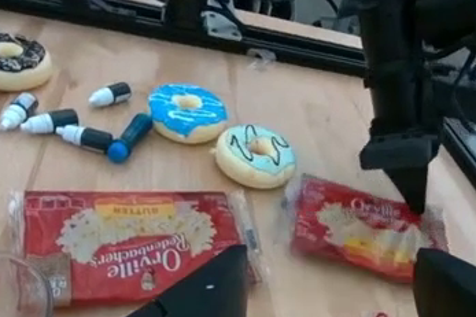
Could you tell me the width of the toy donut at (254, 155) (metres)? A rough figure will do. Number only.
0.08

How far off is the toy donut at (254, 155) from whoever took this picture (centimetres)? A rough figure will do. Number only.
43

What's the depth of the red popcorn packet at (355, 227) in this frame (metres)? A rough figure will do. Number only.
0.41

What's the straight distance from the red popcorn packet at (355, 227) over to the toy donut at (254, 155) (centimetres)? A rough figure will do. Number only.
12

